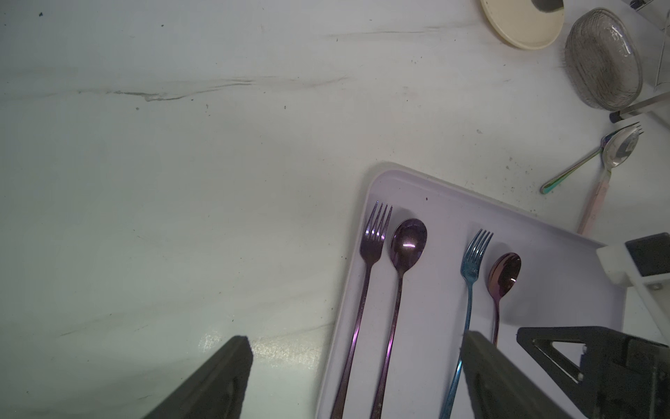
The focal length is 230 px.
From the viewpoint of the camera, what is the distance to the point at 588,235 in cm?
33.0

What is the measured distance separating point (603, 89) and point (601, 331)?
14.15 inches

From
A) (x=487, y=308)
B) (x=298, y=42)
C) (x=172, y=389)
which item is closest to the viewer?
(x=172, y=389)

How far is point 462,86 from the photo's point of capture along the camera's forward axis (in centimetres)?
30.0

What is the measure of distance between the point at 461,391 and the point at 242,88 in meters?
0.382

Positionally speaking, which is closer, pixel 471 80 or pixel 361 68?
pixel 361 68

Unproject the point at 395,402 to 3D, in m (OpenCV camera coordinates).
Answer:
(0.057, 0.187, 0.241)

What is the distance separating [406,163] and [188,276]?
24.3 cm

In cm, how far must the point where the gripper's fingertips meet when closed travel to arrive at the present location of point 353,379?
17.5

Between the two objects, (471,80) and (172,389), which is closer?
(172,389)

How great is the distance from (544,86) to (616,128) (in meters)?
0.155

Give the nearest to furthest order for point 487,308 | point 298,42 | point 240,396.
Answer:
1. point 240,396
2. point 298,42
3. point 487,308

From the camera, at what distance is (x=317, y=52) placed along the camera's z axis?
255 millimetres

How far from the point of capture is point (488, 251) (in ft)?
0.930

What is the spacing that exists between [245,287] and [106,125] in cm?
17.6

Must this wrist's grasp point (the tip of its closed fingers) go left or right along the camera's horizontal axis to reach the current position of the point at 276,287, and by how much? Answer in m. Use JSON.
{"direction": "left", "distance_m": 0.061}

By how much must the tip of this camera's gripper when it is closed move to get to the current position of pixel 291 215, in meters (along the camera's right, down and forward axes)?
(-0.048, -0.044, 0.137)

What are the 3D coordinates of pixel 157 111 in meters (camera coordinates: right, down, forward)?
(-0.165, -0.082, 0.211)

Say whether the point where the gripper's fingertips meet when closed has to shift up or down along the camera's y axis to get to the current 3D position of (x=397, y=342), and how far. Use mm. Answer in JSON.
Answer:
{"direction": "down", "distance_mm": 80}

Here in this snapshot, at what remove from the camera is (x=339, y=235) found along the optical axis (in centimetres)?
24.2

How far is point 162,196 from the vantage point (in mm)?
207

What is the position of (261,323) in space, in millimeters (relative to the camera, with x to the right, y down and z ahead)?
(-72, 100, 217)

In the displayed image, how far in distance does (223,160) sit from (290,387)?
209 mm

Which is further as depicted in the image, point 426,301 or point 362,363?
point 426,301

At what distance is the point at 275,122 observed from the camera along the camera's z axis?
0.237 meters

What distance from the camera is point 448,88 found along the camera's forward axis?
294 millimetres

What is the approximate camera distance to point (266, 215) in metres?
0.227
